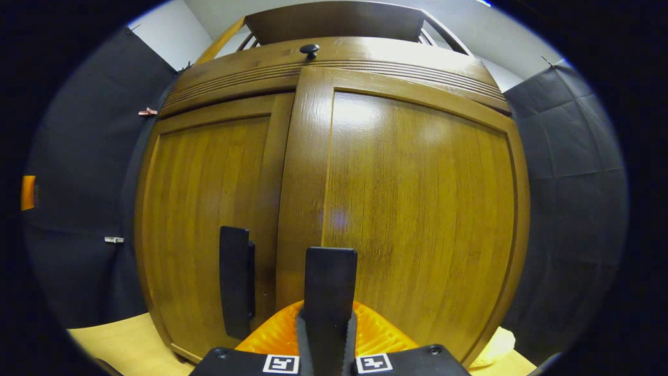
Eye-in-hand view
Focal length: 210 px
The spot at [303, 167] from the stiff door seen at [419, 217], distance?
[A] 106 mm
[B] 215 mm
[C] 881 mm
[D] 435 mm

A

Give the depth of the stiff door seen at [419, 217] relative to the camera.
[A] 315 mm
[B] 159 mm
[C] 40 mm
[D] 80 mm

B

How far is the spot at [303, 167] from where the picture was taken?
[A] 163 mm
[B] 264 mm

A

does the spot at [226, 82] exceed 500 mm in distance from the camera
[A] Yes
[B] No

B

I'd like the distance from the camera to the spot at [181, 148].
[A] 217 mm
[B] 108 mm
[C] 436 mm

A

